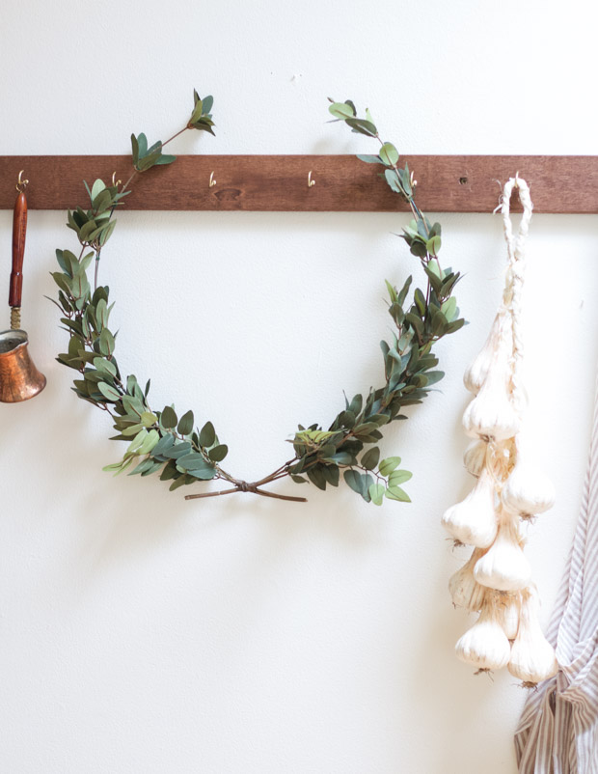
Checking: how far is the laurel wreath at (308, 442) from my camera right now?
103.7 cm.
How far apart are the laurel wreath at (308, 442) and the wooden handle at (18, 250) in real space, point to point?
40.6 cm.
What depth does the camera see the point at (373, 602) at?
111.0 cm.
